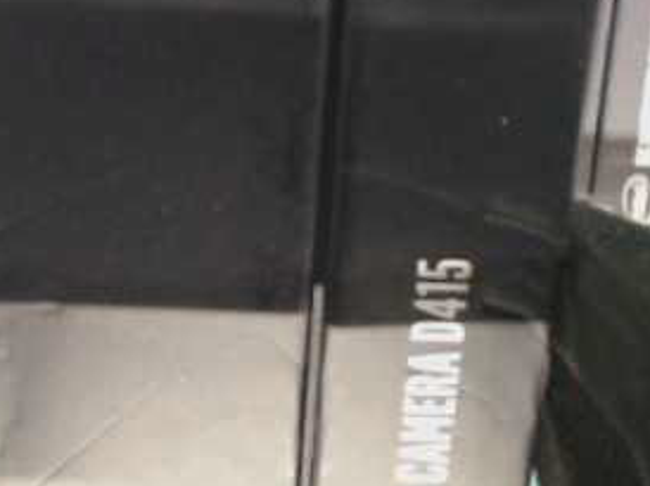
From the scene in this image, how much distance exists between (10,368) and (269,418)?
0.077ft

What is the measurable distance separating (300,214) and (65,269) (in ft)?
0.068

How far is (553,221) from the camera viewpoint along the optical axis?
0.421 ft

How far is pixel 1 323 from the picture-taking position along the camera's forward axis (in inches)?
5.28

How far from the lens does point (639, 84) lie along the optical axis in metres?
0.319

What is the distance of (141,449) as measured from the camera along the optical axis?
14.1 cm

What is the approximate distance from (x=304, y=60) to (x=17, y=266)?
3.1 centimetres

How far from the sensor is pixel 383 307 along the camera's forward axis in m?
0.136

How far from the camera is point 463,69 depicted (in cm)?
12.5

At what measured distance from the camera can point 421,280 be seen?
0.134m

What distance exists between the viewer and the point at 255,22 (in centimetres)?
12.2

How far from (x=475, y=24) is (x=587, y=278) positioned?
2.2 cm

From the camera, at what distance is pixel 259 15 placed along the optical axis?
12.1 centimetres

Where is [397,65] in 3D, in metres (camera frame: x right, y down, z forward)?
(0.006, -0.014, 0.125)

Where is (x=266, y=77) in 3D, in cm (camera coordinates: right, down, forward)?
(-0.5, -1.3, 12.4)

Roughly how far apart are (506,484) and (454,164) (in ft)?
0.110

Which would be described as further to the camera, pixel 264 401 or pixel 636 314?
pixel 264 401

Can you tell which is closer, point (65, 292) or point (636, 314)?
point (636, 314)

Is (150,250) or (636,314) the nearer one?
(636,314)

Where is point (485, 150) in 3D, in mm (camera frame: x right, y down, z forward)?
(13, -8, 129)
